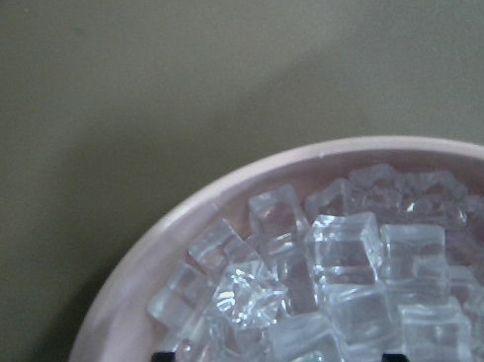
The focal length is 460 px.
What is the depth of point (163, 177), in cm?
23.2
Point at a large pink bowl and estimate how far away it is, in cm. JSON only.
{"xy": [117, 331], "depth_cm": 16.4}
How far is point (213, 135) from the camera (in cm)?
22.8
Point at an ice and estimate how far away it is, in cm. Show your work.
Location: (343, 246)
Endpoints: (307, 253), (382, 247)
Apparent size = √((382 − 307)² + (253 − 247)²) = 75 px
Actual size ≈ 2.8 cm
Distance = focal length × actual size / apparent size = 460 × 2.8 / 75 = 17.2 cm
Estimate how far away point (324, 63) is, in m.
0.221
